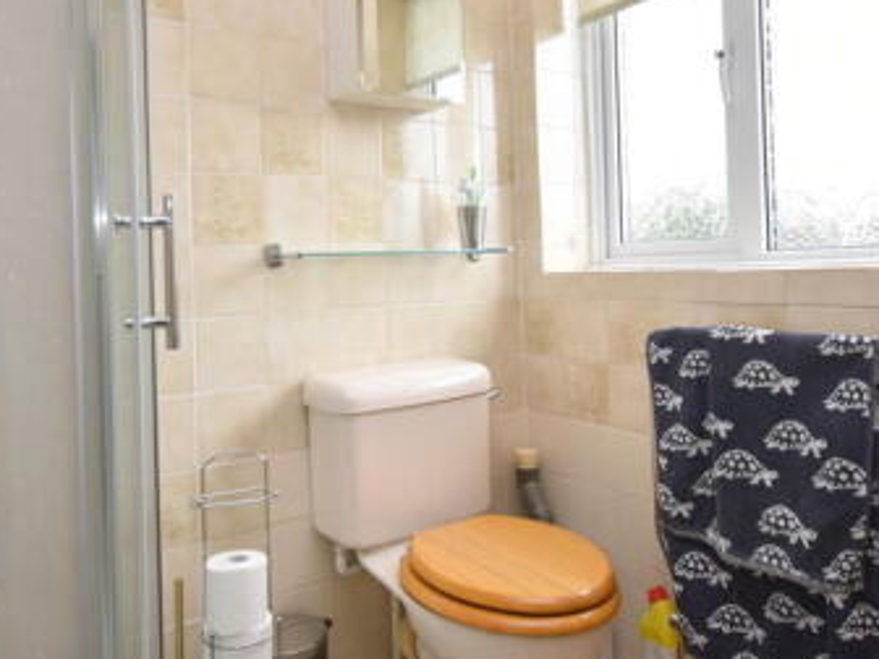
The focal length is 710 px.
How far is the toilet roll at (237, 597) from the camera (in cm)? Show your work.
Endpoints: (237, 549), (237, 635)
Real span ≈ 15.9 cm
Span in pixels = 635 − 549 = 86 px
Distance = focal length × real span ÷ span in pixels = 710 × 15.9 ÷ 86 = 131.3 cm
